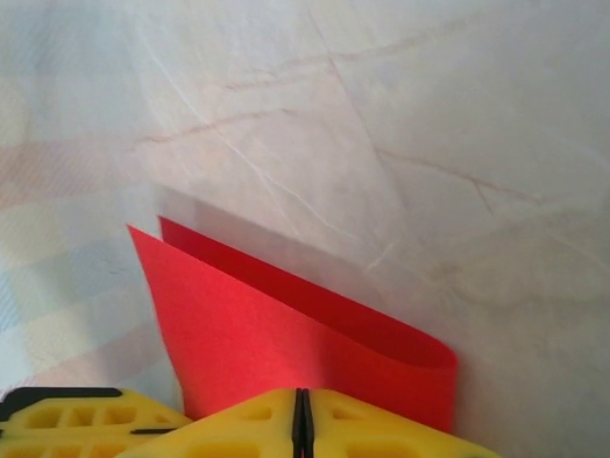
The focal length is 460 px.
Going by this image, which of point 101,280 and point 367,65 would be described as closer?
point 367,65

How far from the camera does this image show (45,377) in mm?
308

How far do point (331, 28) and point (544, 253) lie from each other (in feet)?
0.16

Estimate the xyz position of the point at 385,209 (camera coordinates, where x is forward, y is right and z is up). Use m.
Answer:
(0.079, 0.014, 0.003)

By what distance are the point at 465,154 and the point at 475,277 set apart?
1.9cm

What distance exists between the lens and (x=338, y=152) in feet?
0.27

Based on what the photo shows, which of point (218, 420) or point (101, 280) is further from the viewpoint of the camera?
point (101, 280)

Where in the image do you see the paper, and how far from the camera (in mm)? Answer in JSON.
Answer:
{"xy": [277, 343], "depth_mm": 103}

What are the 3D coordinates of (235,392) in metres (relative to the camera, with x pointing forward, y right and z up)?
(0.128, -0.020, -0.046)

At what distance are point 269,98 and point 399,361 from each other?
0.185 ft

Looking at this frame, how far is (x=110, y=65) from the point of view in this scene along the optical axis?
5.10 inches

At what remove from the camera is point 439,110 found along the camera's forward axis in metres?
0.07

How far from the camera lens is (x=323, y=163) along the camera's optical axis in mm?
86

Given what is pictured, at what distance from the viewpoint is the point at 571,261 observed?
6.1 cm

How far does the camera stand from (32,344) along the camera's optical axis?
1.011 feet

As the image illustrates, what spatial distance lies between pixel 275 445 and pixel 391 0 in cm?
6.8

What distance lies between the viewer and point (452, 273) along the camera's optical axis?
7.4cm

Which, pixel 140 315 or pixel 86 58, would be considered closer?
pixel 86 58
